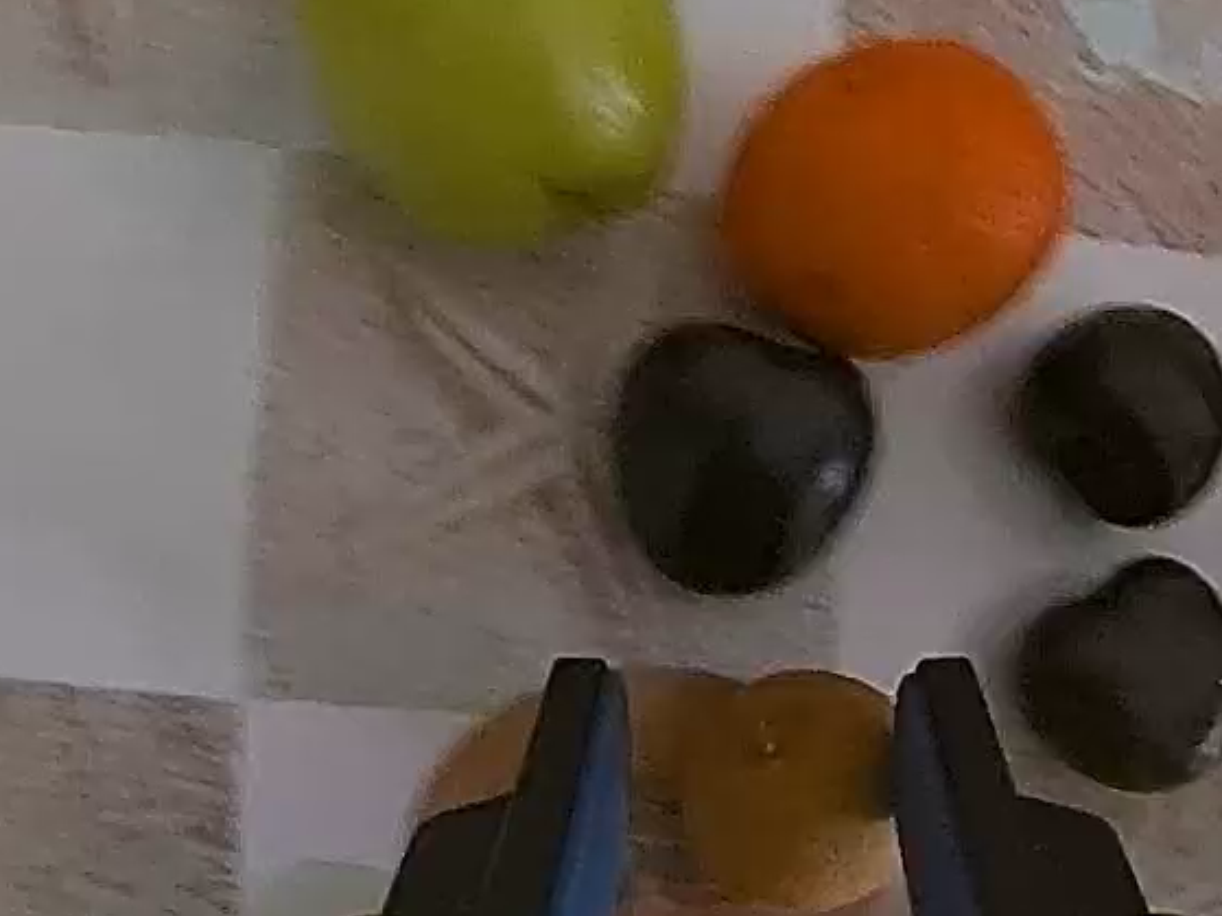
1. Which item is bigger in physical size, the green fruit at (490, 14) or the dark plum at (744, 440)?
The green fruit
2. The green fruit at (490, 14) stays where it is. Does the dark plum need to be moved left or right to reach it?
Left
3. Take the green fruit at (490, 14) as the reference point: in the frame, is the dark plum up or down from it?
Down
